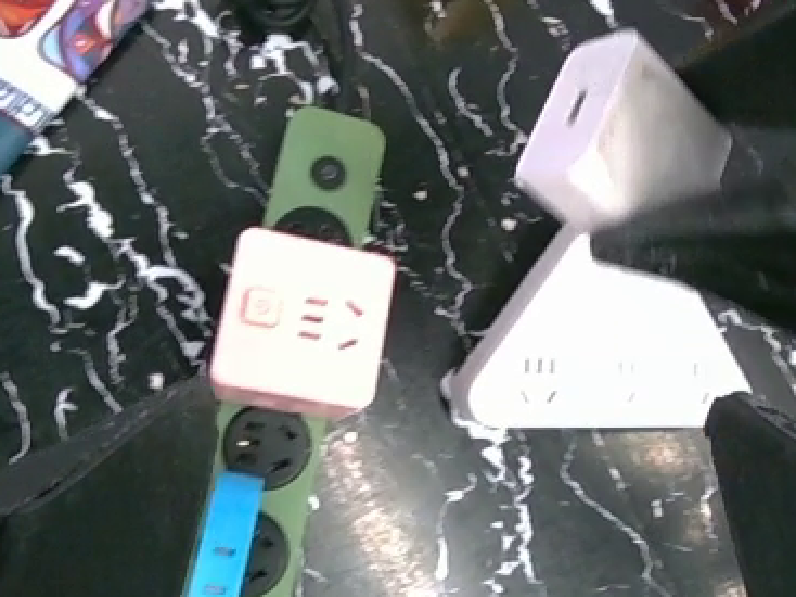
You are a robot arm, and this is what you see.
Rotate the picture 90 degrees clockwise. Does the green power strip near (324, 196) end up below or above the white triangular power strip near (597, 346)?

above

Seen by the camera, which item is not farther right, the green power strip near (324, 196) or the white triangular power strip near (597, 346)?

the green power strip

